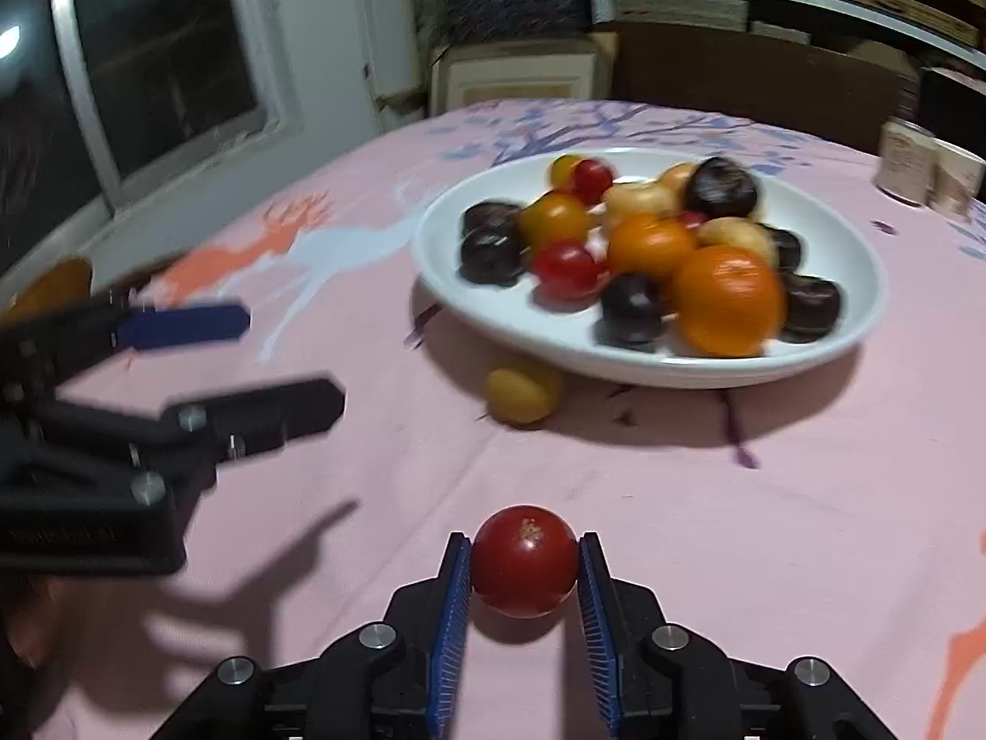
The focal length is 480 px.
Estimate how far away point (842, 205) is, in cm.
33.0
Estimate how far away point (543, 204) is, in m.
0.225
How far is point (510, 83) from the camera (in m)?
1.215
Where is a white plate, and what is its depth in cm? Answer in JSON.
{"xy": [838, 254], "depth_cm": 22.0}
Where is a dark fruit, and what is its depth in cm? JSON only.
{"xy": [722, 188], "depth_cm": 22.3}
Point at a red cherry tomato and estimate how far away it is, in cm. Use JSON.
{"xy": [524, 554], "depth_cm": 10.9}
